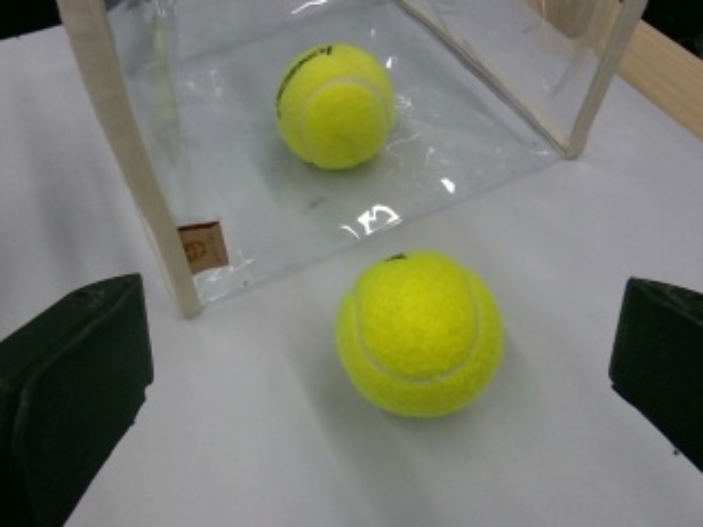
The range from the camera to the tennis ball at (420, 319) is 6.5 in.
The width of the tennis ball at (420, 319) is 2.4 in.
